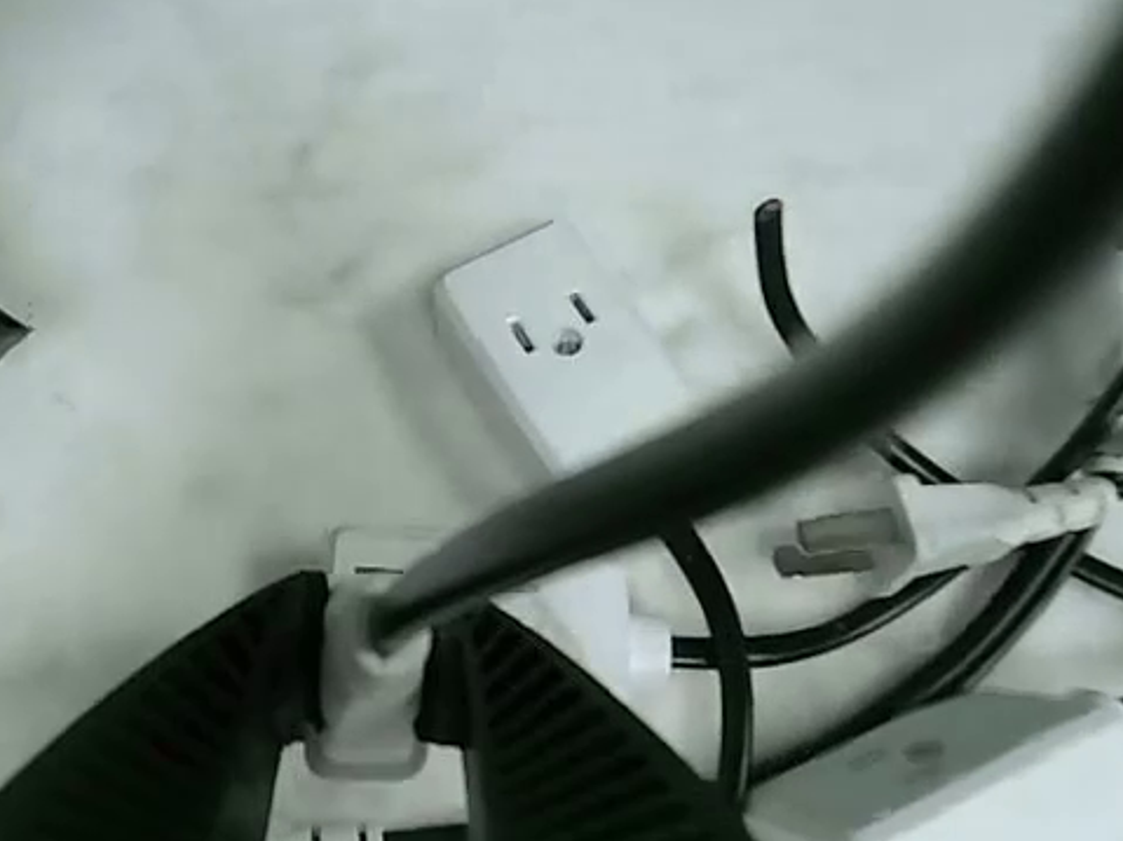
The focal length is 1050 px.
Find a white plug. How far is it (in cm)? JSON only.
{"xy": [927, 530], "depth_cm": 16.9}
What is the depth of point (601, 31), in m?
0.232
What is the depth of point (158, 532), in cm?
18.8
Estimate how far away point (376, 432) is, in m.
0.195
